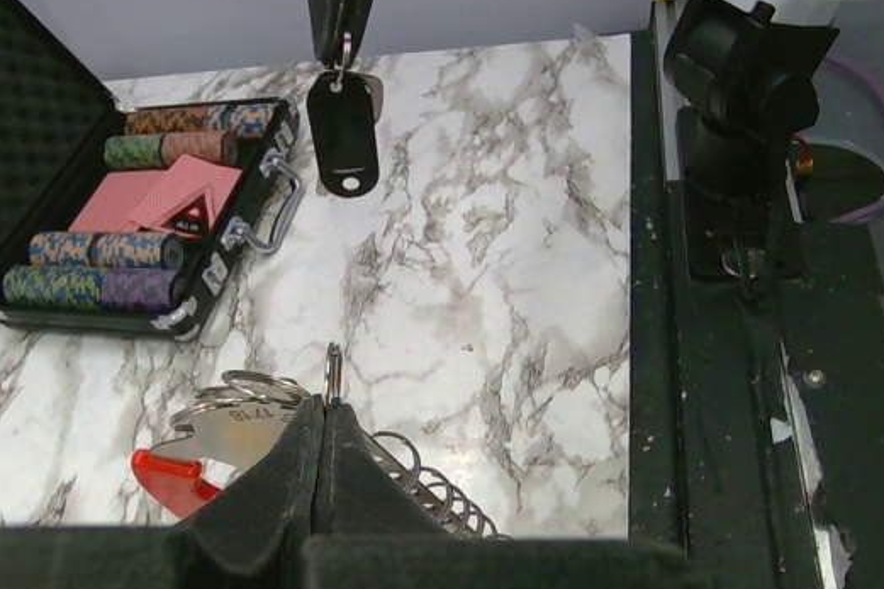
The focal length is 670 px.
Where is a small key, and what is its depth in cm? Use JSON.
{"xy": [341, 107], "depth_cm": 22.0}
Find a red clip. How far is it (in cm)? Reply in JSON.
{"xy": [175, 482], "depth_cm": 19.0}
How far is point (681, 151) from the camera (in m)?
0.545
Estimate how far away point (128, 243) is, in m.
0.566
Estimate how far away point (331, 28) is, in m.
0.207
